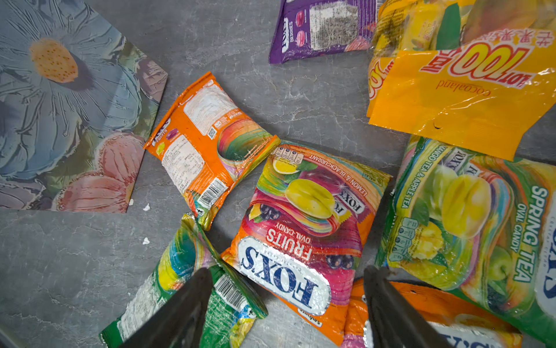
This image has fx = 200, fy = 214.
<question>Give the distance from the end effector fingertips to the green packet @ (470, 235). [centimeters]</question>
<answer>~16 centimeters</answer>
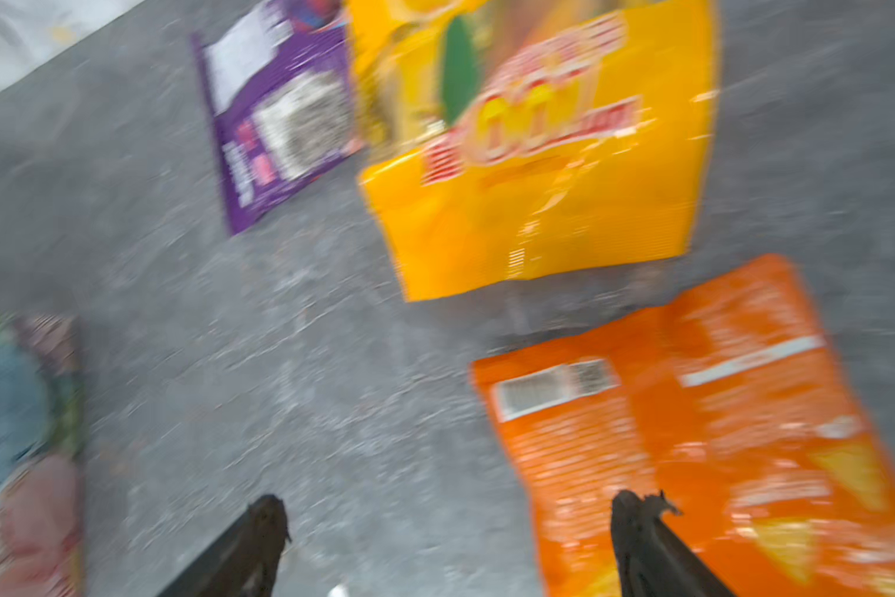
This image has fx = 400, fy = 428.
<question>Give the distance from the end effector fingertips to the yellow packet @ (536, 63). [centimeters]</question>
<answer>~13 centimeters</answer>
